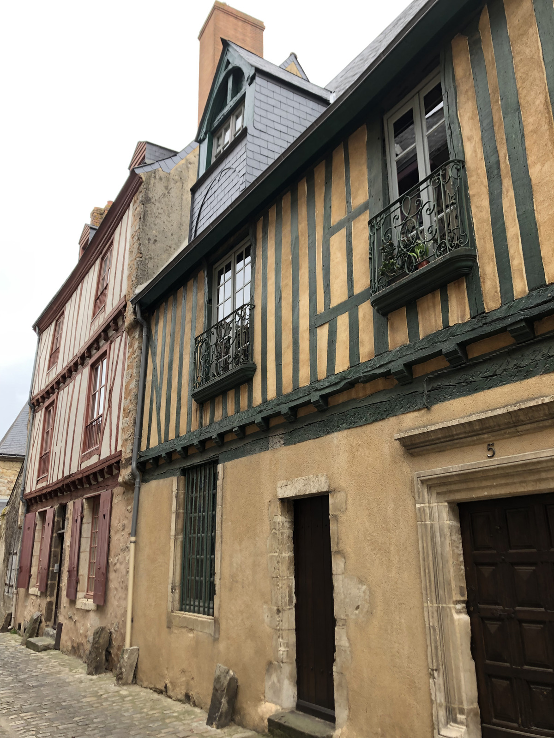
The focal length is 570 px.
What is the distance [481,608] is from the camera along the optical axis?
3148 millimetres

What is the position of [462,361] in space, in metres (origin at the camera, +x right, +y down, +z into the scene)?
(1.10, -0.04, 3.37)

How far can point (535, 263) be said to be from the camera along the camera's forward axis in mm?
3053

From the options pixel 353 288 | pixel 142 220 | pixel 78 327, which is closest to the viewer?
pixel 353 288

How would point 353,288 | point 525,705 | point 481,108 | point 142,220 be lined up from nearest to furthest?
point 525,705
point 481,108
point 353,288
point 142,220

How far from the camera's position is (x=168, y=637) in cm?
603

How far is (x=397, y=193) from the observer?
4168mm

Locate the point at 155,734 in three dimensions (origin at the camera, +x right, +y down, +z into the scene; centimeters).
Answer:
(-98, 295, 459)

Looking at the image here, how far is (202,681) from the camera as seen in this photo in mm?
5352

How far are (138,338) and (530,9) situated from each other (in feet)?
19.7

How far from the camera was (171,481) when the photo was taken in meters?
6.58

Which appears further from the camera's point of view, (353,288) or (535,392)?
(353,288)

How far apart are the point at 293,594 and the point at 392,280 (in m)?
2.62

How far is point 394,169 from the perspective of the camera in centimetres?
424

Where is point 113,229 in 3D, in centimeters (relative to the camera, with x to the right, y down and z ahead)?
(-286, -244, 996)

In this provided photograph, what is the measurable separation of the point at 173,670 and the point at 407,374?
4205 millimetres

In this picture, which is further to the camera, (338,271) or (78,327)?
(78,327)

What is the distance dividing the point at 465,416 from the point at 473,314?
60cm

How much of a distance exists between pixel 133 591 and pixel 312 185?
513 centimetres

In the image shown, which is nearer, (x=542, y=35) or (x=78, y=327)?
(x=542, y=35)

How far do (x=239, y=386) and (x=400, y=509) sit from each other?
234cm

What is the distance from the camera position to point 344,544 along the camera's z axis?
13.1 ft

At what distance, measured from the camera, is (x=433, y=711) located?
10.3ft
